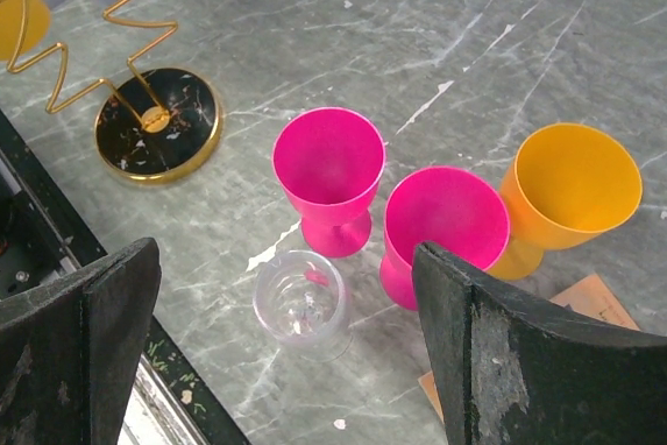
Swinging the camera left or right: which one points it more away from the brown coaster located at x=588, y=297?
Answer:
Left.
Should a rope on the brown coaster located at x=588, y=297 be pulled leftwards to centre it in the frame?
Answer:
Yes.
